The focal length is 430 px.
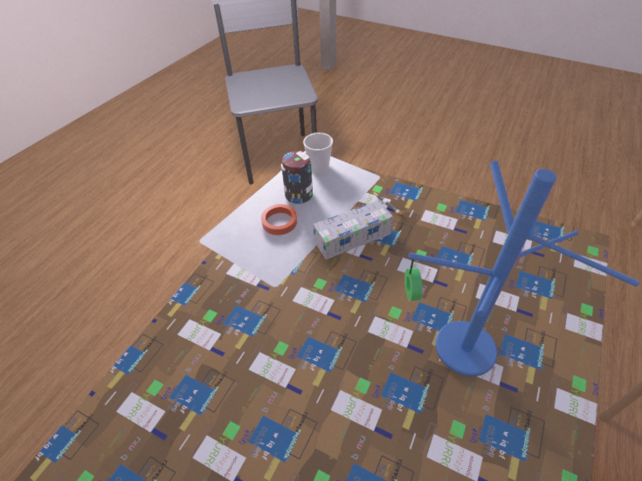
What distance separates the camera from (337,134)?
2.707 meters

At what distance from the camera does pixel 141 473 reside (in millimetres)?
784

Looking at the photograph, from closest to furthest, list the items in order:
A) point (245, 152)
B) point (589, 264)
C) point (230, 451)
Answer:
point (589, 264) < point (230, 451) < point (245, 152)

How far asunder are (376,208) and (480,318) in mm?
429

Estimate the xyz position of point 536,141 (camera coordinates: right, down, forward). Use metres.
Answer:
(1.297, -0.596, 2.591)

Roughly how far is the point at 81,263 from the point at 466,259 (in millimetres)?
1814

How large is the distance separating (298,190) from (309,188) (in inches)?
1.49

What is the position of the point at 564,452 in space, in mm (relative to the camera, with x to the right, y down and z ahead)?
(448, 390, 793)

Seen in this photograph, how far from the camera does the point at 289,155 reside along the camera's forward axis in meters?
1.195

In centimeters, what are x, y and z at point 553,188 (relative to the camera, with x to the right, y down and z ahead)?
(124.5, -28.3, 231.1)

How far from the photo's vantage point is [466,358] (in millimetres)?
906

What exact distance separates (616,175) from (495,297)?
6.921ft

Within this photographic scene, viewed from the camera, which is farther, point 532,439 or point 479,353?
point 479,353

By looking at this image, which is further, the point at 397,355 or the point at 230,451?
the point at 397,355

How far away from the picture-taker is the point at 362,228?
109.4 cm

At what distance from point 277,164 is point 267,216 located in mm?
1364

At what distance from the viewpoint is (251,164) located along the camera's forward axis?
253.1cm

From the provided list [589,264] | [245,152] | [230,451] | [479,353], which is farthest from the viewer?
[245,152]

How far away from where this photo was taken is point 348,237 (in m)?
1.094

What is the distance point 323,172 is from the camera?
4.433 ft

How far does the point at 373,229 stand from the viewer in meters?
1.117

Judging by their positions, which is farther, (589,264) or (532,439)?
(532,439)

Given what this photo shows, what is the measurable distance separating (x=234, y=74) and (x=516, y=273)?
187.0cm
